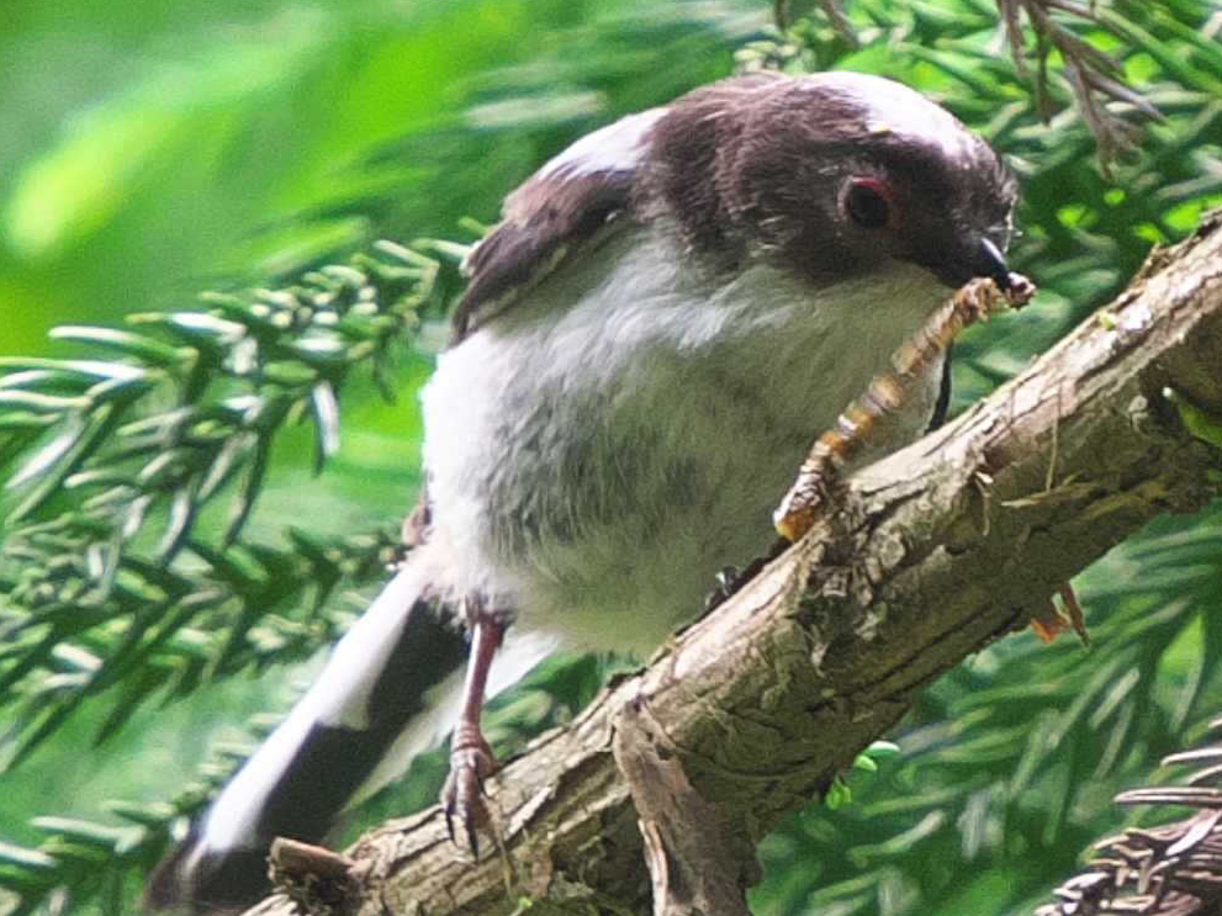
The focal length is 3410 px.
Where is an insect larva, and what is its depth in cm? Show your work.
Location: (889, 397)
Edge pixels: (772, 525), (1010, 274)
Size in pixels = √((1010 - 772)² + (525 - 274)²) = 346 px
Physical size ≈ 2.5 cm
Distance from the camera = focal length · physical size / size in pixels = 3410 · 2.5 / 346 = 24.6 cm
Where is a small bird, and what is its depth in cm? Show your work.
Location: (629, 414)
Edge pixels: (189, 906), (909, 89)
Size in pixels = √((909 - 189)² + (906 - 89)²) = 1089 px
Physical size ≈ 9.8 cm
Distance from the camera = focal length · physical size / size in pixels = 3410 · 9.8 / 1089 = 30.7 cm
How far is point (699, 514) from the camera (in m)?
0.302
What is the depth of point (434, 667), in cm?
33.4
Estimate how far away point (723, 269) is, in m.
0.302
